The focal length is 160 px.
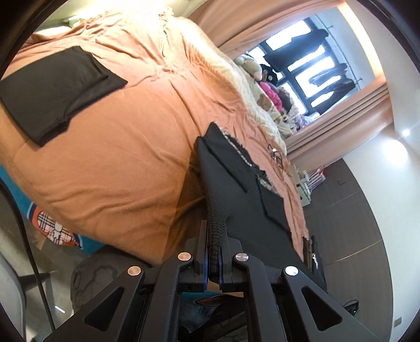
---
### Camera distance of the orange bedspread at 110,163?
It's about 8.8 inches away.

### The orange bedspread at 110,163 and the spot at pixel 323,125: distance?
Somewhere around 79.7 inches.

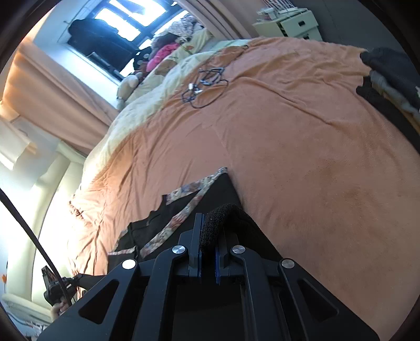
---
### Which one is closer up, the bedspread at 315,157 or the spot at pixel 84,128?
The bedspread at 315,157 is closest.

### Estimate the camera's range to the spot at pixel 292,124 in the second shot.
About 10.4 inches from the camera.

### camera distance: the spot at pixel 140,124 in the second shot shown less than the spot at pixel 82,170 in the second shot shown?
yep

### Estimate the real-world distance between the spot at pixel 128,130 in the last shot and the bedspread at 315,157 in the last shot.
About 36.7 inches.

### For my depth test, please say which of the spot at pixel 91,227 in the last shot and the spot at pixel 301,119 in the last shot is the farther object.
The spot at pixel 91,227 in the last shot, I'd say.

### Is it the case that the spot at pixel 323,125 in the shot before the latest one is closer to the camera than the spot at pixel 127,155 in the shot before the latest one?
nope

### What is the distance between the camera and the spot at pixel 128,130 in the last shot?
Roughly 33.3 inches from the viewpoint.

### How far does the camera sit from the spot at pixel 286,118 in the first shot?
Around 64.8 inches.

